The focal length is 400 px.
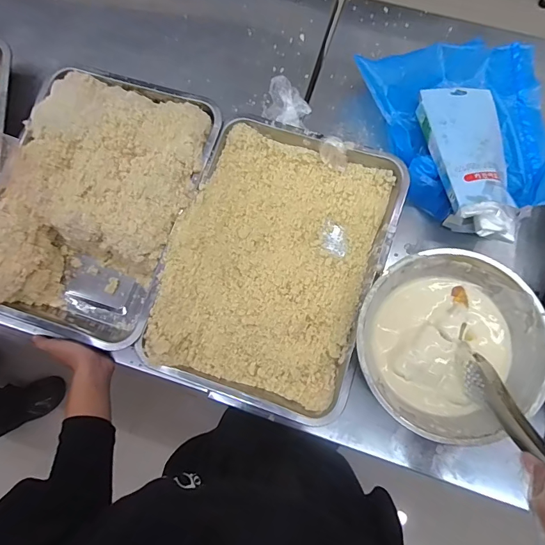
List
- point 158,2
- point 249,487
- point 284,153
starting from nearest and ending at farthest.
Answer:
point 249,487
point 284,153
point 158,2

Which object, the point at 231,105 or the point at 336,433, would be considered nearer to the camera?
the point at 336,433

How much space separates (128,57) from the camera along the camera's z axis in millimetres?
668

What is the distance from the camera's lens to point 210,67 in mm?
660

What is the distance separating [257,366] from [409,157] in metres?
0.360

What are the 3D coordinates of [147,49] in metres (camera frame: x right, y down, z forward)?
(-0.211, -0.376, 0.674)

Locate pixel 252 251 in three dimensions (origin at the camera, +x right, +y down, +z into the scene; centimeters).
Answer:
(-2.8, -2.9, 56.2)

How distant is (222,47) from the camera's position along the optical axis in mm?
666

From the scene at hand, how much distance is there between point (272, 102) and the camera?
638mm

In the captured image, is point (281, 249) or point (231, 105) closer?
point (281, 249)

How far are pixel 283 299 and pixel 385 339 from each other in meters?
0.148

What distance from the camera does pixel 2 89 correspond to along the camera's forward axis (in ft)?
1.975

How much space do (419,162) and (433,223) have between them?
8.8cm

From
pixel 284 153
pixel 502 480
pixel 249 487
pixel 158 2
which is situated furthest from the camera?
pixel 158 2

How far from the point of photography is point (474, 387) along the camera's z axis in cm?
48.0

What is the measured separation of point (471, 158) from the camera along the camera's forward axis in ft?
1.749

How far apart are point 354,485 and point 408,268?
0.297 m

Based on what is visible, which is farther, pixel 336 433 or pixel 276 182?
pixel 276 182

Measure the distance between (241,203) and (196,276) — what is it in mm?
126

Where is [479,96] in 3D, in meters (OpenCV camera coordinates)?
(0.301, -0.256, 0.582)

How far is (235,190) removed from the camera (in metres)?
0.582

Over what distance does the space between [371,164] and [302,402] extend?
35.2cm

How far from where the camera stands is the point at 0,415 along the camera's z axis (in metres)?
1.291
